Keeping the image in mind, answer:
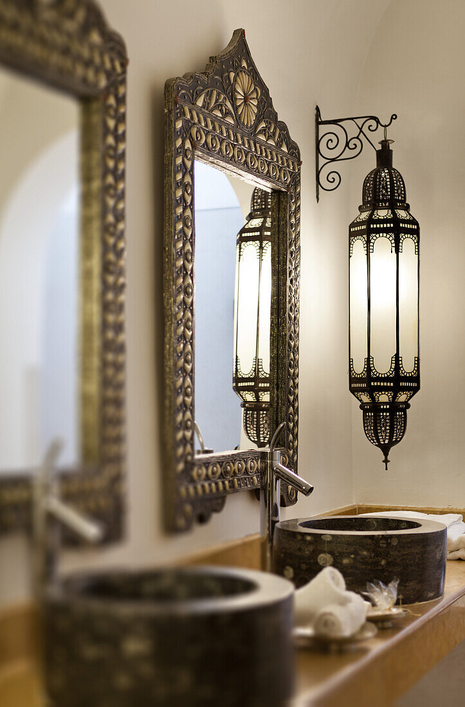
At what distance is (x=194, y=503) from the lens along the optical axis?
47.8 inches

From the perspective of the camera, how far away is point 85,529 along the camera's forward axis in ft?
2.56

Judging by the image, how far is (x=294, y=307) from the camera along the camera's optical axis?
5.21ft

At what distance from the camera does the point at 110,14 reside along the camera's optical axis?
1.08m

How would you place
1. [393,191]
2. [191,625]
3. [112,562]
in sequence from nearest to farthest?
1. [191,625]
2. [112,562]
3. [393,191]

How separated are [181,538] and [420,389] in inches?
37.8

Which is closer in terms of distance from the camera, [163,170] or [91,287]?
[91,287]

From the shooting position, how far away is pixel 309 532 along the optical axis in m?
1.30

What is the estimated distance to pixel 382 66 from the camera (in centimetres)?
204

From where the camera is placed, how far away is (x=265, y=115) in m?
1.47

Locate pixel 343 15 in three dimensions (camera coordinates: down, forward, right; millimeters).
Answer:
(-795, 1880, 260)

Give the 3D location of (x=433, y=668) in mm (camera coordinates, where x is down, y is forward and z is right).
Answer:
(531, 1349, 339)

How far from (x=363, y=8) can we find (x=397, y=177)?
504 mm

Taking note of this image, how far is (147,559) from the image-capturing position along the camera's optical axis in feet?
3.56

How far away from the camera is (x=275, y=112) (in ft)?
5.00

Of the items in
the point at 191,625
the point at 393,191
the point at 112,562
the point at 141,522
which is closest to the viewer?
the point at 191,625

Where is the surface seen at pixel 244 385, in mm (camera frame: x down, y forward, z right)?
(57, 1413, 22)

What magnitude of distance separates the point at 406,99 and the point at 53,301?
4.78ft

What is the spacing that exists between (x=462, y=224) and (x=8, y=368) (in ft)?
4.70

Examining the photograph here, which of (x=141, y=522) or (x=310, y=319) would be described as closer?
(x=141, y=522)

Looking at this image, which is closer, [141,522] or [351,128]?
[141,522]

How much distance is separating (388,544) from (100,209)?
0.72 meters

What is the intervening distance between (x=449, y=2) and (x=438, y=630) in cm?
149
